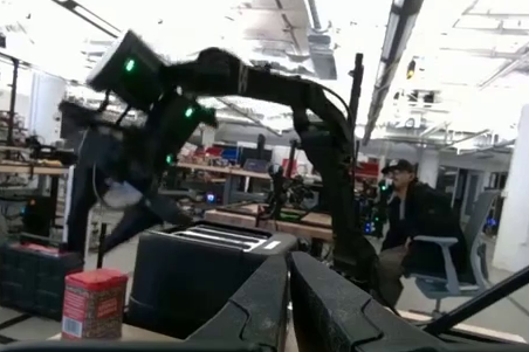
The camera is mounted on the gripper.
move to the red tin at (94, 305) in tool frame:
Left by 197 millimeters; down by 205 millimeters; forward by 275 millimeters.
